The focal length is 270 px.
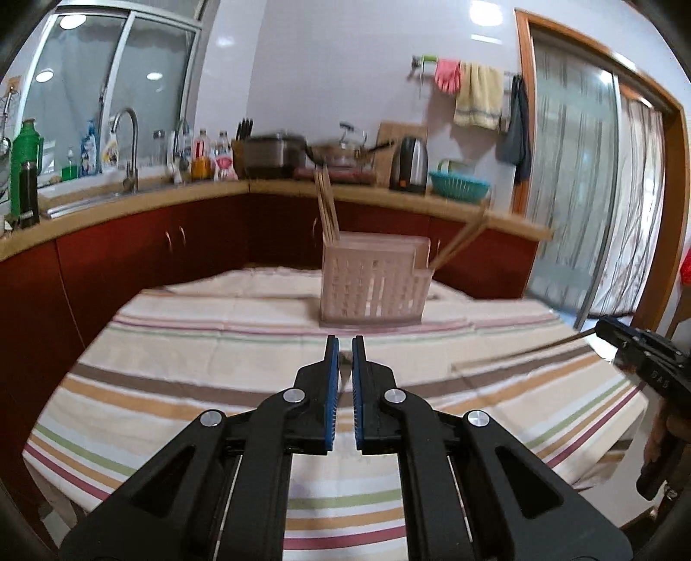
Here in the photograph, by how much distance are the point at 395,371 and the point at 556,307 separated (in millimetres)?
1774

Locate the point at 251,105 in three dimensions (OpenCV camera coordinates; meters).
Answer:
(-0.658, -1.207, 1.481)

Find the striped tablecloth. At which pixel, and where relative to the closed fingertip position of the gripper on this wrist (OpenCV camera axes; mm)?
(172, 389), offset (-221, 106, 136)

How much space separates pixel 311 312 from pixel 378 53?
4.904ft

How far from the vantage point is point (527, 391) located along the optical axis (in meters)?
0.310

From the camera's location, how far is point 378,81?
117.2 cm

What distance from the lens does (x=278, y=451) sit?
0.055m

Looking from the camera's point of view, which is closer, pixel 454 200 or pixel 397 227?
pixel 397 227

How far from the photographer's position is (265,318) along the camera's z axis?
450 mm

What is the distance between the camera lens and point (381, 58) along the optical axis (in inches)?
43.64

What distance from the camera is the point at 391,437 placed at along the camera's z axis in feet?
0.213

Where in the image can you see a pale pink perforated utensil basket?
[375,283]

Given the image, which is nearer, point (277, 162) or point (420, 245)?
point (420, 245)

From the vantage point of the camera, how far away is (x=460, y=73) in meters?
0.923

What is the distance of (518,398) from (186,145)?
158.0 centimetres

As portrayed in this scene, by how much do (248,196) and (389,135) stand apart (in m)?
0.786

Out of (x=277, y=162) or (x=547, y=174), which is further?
(x=547, y=174)

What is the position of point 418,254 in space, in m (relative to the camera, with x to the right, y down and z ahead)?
(0.131, -0.044, 0.469)

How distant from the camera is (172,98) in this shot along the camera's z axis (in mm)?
1069
